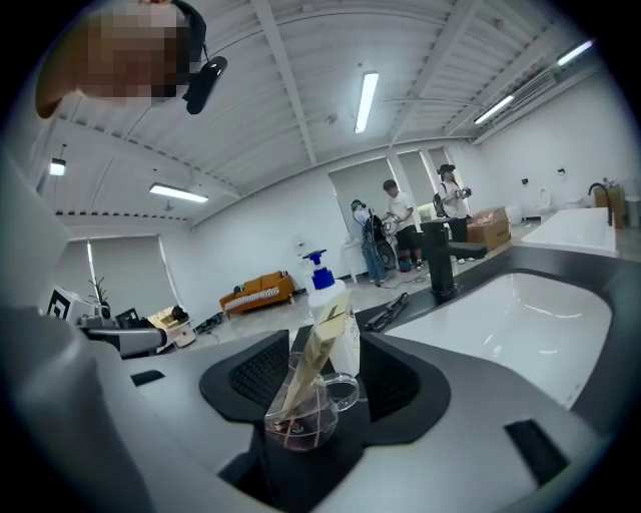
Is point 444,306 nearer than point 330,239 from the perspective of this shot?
Yes

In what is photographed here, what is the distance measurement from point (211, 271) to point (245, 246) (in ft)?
4.303

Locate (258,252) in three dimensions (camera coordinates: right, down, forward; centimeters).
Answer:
(-150.3, -8.0, 347.0)

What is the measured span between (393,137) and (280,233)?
3335mm

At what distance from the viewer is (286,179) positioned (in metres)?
3.252

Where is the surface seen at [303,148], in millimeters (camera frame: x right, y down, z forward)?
(-344, -2107, 2587)

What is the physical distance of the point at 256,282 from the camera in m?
3.400

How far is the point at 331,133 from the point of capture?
2.347m

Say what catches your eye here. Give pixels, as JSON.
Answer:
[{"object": "toothbrush pack", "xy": [317, 351]}, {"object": "cup", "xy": [301, 421]}]

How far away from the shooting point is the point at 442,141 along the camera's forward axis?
2.833 meters

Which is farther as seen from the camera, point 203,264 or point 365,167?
point 203,264

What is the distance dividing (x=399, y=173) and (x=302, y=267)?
314.2cm

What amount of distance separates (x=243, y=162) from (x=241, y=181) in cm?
67.1

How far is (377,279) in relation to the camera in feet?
8.613

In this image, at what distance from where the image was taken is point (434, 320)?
24.6 centimetres

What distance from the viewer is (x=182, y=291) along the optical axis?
9.213 feet

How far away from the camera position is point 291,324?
2137 millimetres

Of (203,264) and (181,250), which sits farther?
(203,264)
